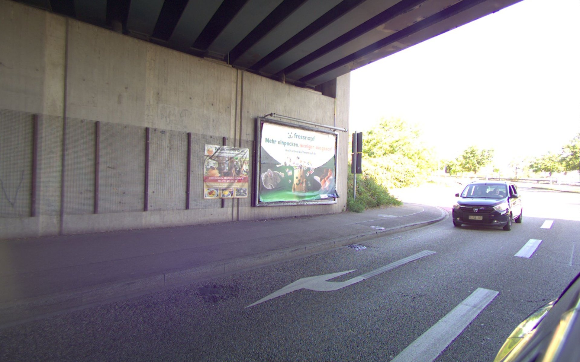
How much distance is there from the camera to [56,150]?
20.7 feet

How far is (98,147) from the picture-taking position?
22.0ft

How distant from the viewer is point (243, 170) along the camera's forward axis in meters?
9.18

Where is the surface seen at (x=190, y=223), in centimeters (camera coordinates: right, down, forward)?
(-259, 120, 809)

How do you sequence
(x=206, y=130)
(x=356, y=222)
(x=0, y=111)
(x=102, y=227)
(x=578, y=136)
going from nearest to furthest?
(x=0, y=111), (x=102, y=227), (x=206, y=130), (x=356, y=222), (x=578, y=136)

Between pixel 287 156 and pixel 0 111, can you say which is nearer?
pixel 0 111

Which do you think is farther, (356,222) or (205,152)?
(356,222)

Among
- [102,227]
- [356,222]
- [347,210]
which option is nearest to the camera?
[102,227]

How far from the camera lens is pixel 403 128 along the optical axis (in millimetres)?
62343

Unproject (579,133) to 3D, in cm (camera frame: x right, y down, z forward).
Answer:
(4480, -643, 4581)

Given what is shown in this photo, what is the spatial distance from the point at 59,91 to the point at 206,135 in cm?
334

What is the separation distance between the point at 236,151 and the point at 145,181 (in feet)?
8.94

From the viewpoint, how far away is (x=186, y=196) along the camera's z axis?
26.4ft

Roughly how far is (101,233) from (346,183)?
11305 millimetres

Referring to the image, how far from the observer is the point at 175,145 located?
786 cm

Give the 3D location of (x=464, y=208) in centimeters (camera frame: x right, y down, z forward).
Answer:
(616, 104, 1037)

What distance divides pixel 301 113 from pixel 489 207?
22.9ft

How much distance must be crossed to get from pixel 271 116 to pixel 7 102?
6.40 metres

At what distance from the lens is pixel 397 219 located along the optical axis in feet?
34.6

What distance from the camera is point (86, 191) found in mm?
6621

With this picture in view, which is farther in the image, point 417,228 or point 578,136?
point 578,136

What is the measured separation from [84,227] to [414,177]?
4998cm

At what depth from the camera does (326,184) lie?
11410 millimetres
